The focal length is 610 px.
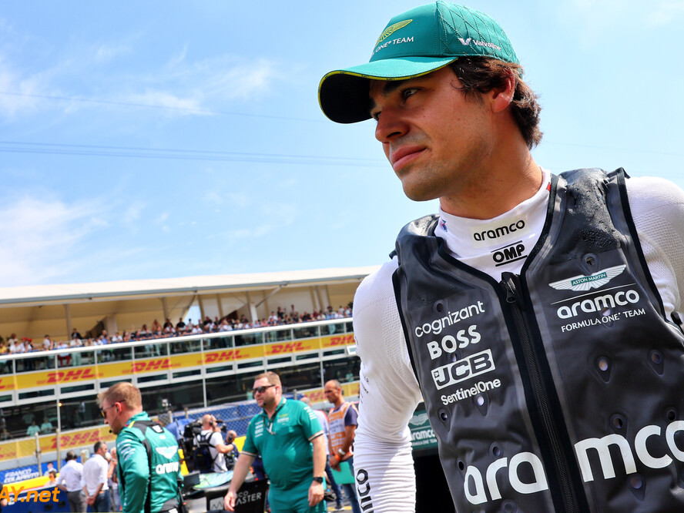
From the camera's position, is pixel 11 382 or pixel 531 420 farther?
pixel 11 382

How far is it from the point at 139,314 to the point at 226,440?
23.9 metres

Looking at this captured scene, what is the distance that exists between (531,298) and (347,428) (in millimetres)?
6316

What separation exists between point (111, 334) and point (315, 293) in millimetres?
12678

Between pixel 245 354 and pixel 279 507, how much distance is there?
25.1m

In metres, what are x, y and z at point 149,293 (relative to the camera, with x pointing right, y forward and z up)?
(-10.39, 33.88, -2.02)

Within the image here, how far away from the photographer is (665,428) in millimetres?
1102

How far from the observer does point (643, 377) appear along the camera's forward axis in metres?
1.13

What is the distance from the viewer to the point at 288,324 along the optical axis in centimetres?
3388

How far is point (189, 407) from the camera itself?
27.3 meters

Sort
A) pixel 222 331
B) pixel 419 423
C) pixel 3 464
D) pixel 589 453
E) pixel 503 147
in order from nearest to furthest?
1. pixel 589 453
2. pixel 503 147
3. pixel 419 423
4. pixel 3 464
5. pixel 222 331

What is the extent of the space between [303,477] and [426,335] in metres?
4.57

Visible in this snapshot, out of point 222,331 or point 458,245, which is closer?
point 458,245

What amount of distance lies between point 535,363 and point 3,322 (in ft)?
126

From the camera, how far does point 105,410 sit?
5.86 m

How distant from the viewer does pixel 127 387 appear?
6.01 metres

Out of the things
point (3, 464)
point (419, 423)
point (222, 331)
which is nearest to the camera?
point (419, 423)

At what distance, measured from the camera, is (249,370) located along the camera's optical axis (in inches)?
1179

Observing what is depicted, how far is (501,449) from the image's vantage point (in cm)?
119

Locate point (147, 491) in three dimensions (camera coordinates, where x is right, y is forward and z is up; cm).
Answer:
(-170, 548, -206)

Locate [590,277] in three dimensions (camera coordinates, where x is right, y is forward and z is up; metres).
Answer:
(0.50, 1.21, -0.04)

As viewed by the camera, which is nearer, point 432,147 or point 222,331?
point 432,147

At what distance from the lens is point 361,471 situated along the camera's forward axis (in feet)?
4.96
